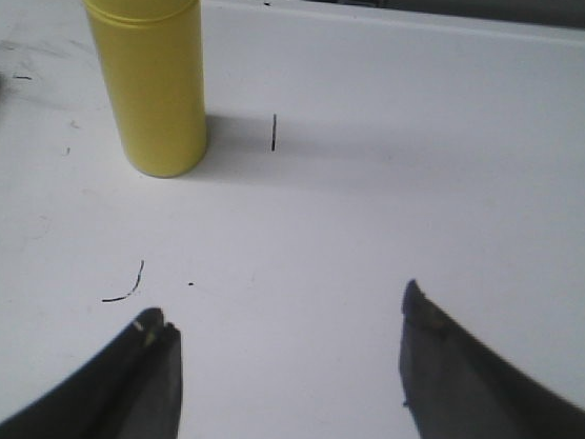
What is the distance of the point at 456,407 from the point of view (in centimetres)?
8.5

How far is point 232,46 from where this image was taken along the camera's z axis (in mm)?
460

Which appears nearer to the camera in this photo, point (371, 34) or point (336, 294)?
point (336, 294)

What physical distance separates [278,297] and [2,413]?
0.566 ft

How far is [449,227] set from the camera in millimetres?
391

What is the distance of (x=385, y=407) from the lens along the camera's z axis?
0.320 m

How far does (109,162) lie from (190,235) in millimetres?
87

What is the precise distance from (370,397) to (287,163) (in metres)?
0.179

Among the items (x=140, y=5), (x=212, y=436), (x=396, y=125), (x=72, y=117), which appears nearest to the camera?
(x=140, y=5)

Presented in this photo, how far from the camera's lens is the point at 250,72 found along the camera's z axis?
1.469 feet

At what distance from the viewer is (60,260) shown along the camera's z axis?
1.124ft

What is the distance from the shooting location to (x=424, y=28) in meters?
0.501

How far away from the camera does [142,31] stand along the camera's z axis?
0.268 m

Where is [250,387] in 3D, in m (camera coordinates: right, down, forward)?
(-0.025, 0.101, 0.317)

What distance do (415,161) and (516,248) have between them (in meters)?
0.099

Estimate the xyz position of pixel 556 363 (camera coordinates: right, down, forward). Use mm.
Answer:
(170, 93, 346)

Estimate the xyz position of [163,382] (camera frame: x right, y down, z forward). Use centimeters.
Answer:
(-2.5, 3.2, 10.2)

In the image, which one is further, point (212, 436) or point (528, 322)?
point (528, 322)

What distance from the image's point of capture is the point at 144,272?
0.345m

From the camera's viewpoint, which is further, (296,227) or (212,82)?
(212,82)

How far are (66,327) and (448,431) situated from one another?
287 millimetres

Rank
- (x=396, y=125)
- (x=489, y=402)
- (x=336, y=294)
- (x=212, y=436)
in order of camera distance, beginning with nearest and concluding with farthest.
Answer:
(x=489, y=402) < (x=212, y=436) < (x=336, y=294) < (x=396, y=125)

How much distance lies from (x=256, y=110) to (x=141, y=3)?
17.9 centimetres
